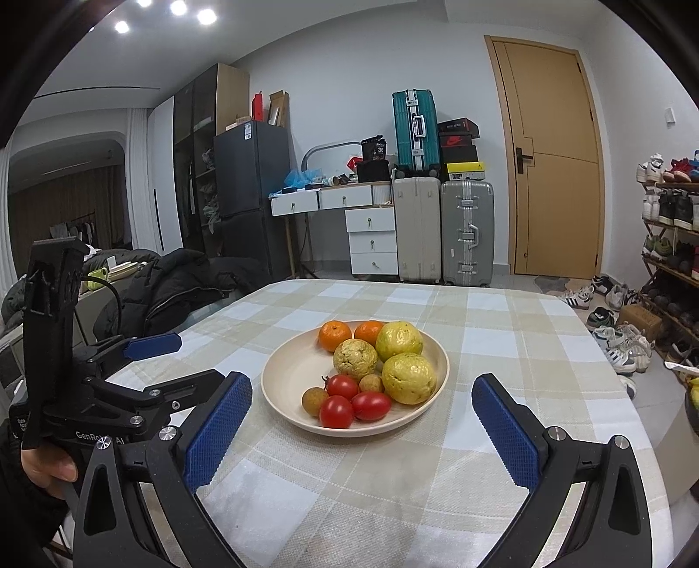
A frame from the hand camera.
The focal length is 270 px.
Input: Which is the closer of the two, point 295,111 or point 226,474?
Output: Point 226,474 is nearer.
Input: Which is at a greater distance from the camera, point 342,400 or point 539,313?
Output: Point 539,313, by depth.
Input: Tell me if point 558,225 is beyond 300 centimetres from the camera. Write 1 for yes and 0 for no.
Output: 0
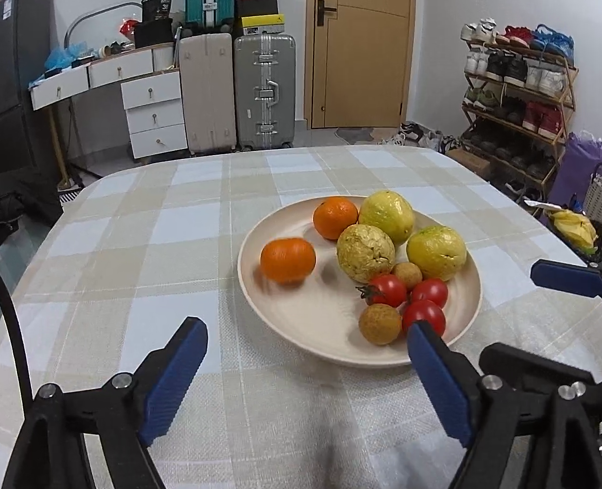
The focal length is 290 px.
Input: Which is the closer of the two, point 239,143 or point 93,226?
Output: Point 93,226 is nearer.
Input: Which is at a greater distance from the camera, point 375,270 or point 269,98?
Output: Point 269,98, by depth.
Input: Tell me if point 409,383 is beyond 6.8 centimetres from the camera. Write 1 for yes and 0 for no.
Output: 1
